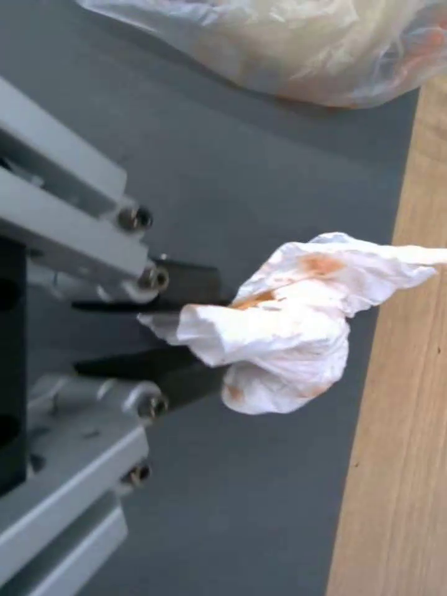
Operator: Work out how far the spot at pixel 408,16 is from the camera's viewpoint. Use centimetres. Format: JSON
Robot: {"estimate_cm": 9.8}
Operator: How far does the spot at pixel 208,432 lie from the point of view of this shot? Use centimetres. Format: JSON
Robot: {"estimate_cm": 12.1}
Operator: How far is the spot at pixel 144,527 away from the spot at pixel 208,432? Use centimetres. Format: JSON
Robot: {"estimate_cm": 4.0}
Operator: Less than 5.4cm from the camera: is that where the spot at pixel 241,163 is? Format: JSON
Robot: {"estimate": false}
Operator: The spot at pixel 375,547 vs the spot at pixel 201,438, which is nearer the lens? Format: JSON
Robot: {"estimate": "spot at pixel 201,438"}
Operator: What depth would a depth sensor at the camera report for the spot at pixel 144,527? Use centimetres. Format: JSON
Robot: {"estimate_cm": 11.7}
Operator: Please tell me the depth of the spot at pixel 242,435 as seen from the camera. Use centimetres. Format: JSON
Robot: {"estimate_cm": 12.7}
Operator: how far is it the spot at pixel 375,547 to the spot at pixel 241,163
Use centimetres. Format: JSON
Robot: {"estimate_cm": 21.2}
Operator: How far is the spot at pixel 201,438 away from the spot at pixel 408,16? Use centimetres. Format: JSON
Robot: {"estimate_cm": 15.9}
